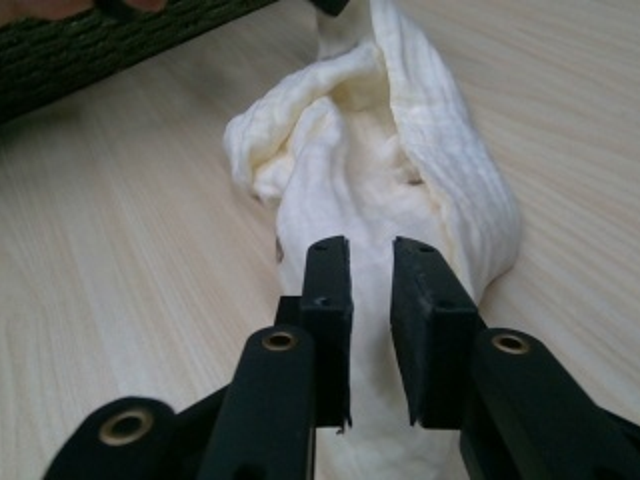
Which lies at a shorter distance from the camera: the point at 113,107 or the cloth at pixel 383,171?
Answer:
Looks like the cloth at pixel 383,171.
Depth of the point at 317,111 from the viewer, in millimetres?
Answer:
The point at 317,111 sits about 215 millimetres away.
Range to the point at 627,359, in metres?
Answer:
About 0.155 metres from the camera.
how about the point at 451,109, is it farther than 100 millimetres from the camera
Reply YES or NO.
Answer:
YES
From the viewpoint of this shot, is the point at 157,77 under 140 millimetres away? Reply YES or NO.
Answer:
NO
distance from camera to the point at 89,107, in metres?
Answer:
The point at 89,107 sits about 0.326 metres away.
